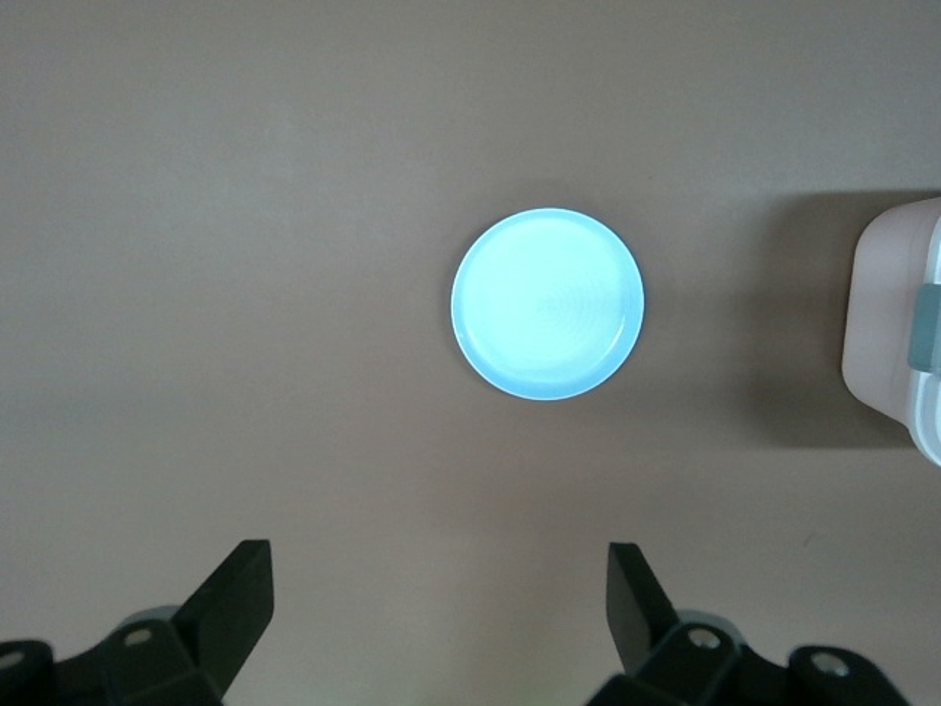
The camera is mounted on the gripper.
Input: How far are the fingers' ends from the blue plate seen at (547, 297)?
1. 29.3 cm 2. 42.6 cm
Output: 2. 42.6 cm
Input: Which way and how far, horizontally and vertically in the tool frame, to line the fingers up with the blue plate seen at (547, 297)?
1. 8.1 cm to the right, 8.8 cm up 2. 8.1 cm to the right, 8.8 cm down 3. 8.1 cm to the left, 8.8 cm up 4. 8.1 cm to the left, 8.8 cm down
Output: 1. 8.1 cm to the right, 8.8 cm up
